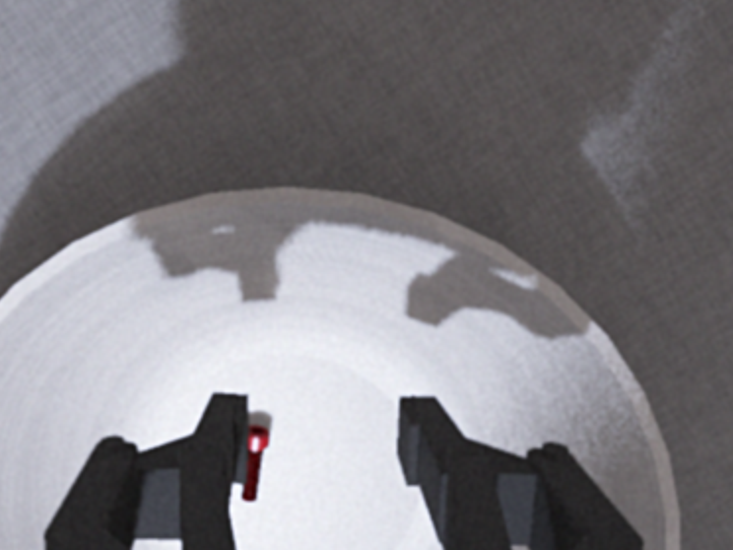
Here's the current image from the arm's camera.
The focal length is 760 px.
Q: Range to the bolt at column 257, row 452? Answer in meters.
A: Depth: 0.202 meters.
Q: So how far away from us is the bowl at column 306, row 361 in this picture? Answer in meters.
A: Around 0.203 meters.
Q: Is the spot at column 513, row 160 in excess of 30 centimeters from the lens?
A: nope
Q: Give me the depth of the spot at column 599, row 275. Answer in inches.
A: Estimated at 8.2 inches.
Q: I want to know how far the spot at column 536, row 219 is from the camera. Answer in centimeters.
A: It's roughly 20.4 centimeters from the lens.
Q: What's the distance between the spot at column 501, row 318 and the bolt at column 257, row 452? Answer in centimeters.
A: Around 7.4 centimeters.
